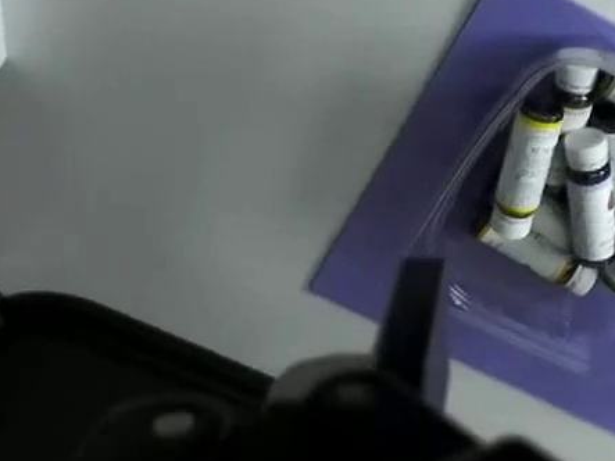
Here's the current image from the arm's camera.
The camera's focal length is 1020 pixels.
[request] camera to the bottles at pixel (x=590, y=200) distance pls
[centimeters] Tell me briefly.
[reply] Somewhere near 51.5 centimeters.
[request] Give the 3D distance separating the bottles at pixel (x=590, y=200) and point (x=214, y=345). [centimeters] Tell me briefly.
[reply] About 30.4 centimeters, straight-line.
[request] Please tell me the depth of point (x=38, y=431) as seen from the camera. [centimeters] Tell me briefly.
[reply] 68.2 centimeters from the camera.
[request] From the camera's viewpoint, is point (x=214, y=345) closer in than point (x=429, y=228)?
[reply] no
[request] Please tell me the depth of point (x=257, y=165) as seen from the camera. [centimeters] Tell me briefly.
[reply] The depth is 61.7 centimeters.
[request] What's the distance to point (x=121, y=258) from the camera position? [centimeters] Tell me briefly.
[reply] Estimated at 69.3 centimeters.
